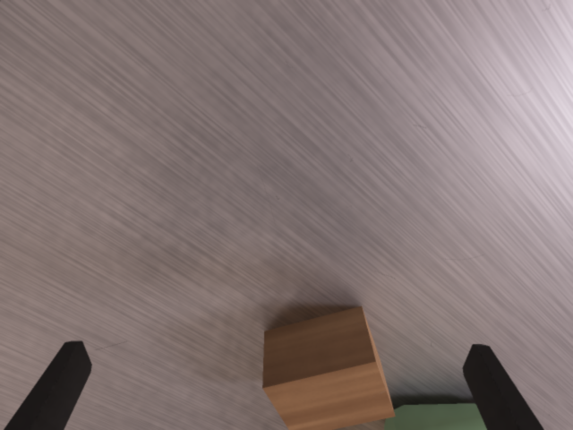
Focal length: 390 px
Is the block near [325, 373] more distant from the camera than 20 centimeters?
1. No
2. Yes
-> 1. No
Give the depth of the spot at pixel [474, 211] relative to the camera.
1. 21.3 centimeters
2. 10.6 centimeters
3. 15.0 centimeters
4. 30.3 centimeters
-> 2. 10.6 centimeters
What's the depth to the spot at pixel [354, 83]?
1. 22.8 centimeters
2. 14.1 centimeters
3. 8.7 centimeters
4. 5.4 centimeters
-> 3. 8.7 centimeters
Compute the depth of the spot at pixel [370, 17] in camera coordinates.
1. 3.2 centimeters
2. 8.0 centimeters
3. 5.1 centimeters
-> 2. 8.0 centimeters
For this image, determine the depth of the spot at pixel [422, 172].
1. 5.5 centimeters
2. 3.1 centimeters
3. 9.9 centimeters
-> 3. 9.9 centimeters
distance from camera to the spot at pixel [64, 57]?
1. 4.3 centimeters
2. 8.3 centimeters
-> 2. 8.3 centimeters
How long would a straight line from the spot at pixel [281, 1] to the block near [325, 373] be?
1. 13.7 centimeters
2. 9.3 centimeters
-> 2. 9.3 centimeters
